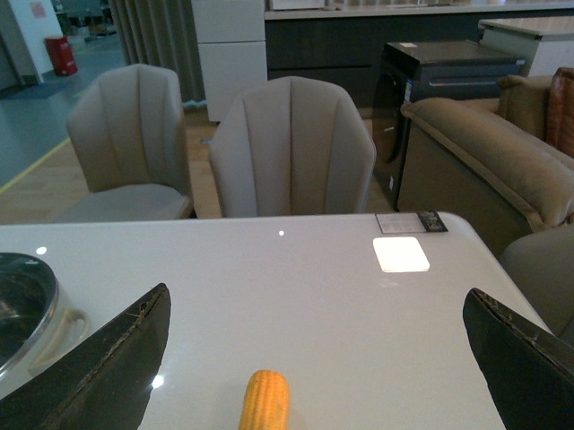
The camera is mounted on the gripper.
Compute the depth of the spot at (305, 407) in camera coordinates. Its depth is about 0.419m.
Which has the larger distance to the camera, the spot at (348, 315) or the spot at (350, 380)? My answer is the spot at (348, 315).
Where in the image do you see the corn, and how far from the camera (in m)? (266, 401), 0.365m
